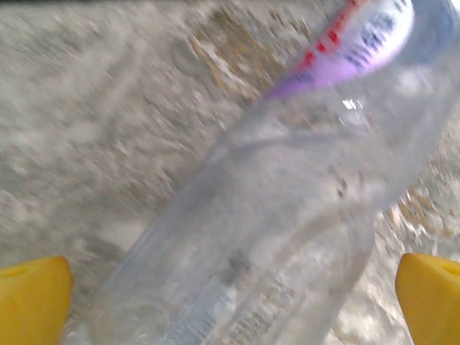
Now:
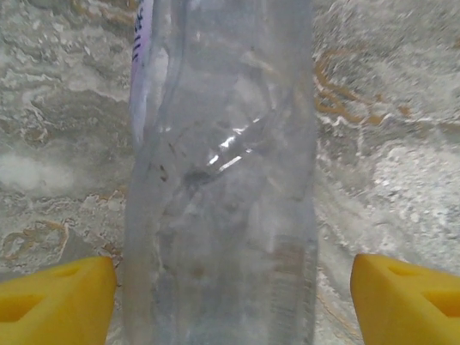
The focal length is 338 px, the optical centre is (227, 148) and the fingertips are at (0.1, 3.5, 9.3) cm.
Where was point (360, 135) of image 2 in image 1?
[435, 246]
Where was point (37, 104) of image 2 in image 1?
[168, 171]
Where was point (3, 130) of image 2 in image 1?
[132, 194]
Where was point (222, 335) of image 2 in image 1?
out of view
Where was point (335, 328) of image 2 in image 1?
out of view
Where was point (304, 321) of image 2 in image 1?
out of view
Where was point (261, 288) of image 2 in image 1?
out of view
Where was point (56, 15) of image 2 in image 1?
[197, 82]
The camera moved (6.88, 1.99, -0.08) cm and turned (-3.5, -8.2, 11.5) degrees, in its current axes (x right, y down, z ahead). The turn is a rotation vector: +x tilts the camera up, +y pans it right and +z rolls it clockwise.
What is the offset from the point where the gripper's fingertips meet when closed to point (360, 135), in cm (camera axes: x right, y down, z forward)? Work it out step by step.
Match in image 1: (435, 246)
Lens distortion: small
Without the rotation = (435, 246) rotated by (3.5, 8.2, -11.5) degrees = (521, 181)
Disparity in x = 521 - 360 = 161 px
Pixels from centre = 521 - 227 = 294 px
Depth = (focal length * move right - pixels from centre * move ahead) / disparity = (338 * 6.88 - 294 * (-0.08)) / 161 = (2325.44 - (-23.52)) / 161 = 2348.96 / 161 = 14.6 cm
Right of the camera = (x - centre x) * depth / focal length = (360 - 227) * 14.6 / 338 = 5.7 cm
Down from the camera = (y - centre y) * depth / focal length = (135 - 148) * 14.6 / 338 = -0.6 cm
Offset = (right, down, depth) - fingertips = (5.7, -0.6, 14.6) - (0.1, 3.5, 9.3) = (5.6, -4.1, 5.3) cm
Is that point where the fingertips would close? no
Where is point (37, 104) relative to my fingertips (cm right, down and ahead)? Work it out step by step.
Match in image 1: (168, 171)
Lens distortion: small
Without the rotation = (168, 171) rotated by (3.5, 8.2, -11.5) degrees = (220, 157)
Disparity in x = 220 - 37 = 183 px
Pixels from centre = 220 - 227 = -7 px
Depth = (focal length * move right - pixels from centre * move ahead) / disparity = (338 * 6.88 - (-7) * (-0.08)) / 183 = (2325.44 - 0.56) / 183 = 2324.88 / 183 = 12.7 cm
Right of the camera = (x - centre x) * depth / focal length = (37 - 227) * 12.7 / 338 = -7.1 cm
Down from the camera = (y - centre y) * depth / focal length = (104 - 148) * 12.7 / 338 = -1.7 cm
Offset = (right, down, depth) - fingertips = (-7.1, -1.7, 12.7) - (0.1, 3.5, 9.3) = (-7.2, -5.2, 3.4) cm
Is that point where the fingertips would close? no
